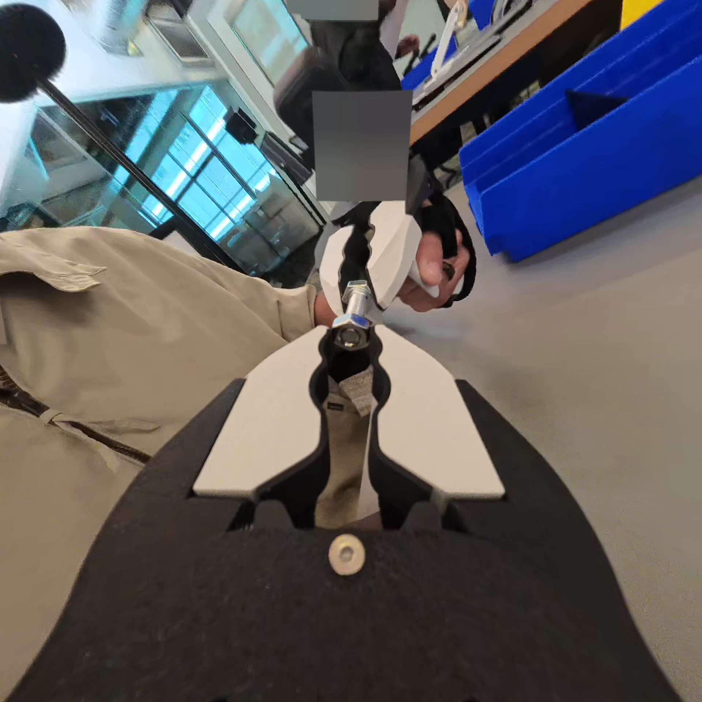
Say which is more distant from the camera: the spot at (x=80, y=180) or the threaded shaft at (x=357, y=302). The spot at (x=80, y=180)
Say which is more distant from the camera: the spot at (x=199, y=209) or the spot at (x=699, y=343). The spot at (x=199, y=209)
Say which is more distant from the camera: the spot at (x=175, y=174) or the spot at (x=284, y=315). The spot at (x=175, y=174)
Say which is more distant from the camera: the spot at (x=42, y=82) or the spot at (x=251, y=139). The spot at (x=251, y=139)
